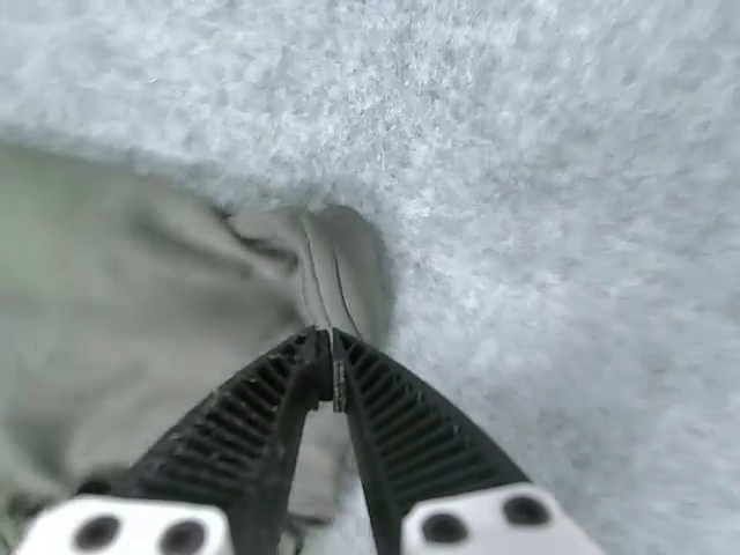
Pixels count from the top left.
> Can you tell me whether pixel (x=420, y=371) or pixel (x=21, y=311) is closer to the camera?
pixel (x=21, y=311)
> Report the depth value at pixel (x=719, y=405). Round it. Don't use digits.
twenty centimetres
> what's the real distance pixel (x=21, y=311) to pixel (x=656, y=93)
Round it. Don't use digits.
twenty-one centimetres
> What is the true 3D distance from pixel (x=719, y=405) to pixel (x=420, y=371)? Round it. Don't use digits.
twelve centimetres
